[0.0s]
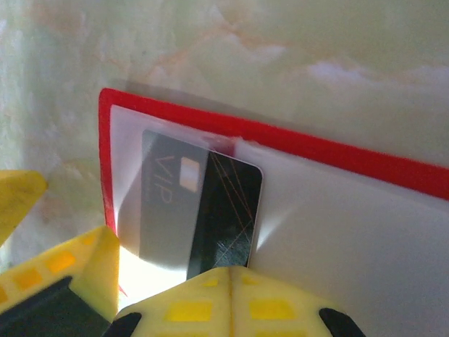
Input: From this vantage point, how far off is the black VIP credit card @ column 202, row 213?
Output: Close to 10.5cm.
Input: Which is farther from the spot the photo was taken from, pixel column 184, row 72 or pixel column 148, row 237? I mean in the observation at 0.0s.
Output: Pixel column 148, row 237 lies farther out.
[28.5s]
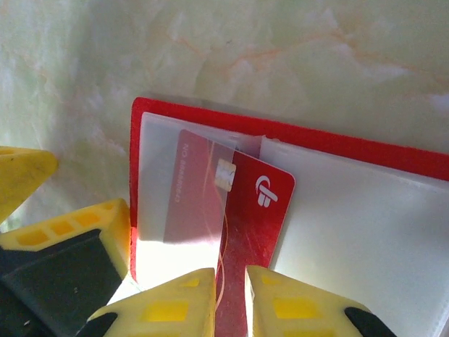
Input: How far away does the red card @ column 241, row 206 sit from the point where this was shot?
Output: Around 10.7cm.
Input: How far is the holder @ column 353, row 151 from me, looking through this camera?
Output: Somewhere near 8.5cm.
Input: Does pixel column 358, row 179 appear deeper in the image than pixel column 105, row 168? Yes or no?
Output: No.
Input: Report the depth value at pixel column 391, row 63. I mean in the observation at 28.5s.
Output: 7.8cm from the camera.
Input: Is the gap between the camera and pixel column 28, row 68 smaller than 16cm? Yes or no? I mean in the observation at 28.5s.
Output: No.
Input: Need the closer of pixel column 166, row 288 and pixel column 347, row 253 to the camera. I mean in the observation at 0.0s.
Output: Pixel column 347, row 253 sits closer.
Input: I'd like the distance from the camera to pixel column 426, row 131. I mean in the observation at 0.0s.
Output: Approximately 6.3cm.
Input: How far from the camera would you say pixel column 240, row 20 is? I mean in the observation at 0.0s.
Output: Pixel column 240, row 20 sits about 8.6cm away.
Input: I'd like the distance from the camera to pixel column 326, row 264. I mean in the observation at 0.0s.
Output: I'd estimate 8.1cm.
